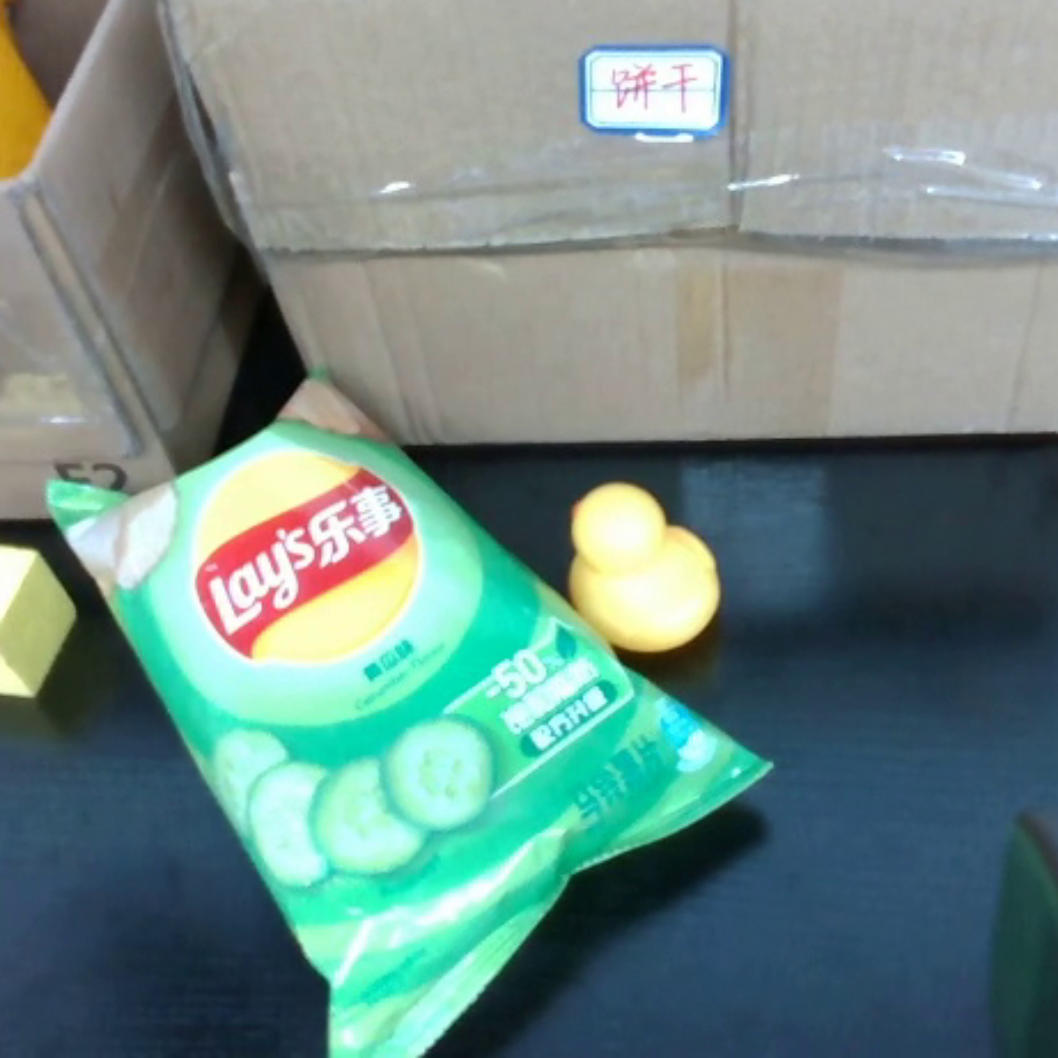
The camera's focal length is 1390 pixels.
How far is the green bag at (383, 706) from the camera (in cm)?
39.0
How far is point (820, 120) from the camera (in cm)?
37.2
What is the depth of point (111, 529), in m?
0.41
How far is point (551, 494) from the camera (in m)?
0.49
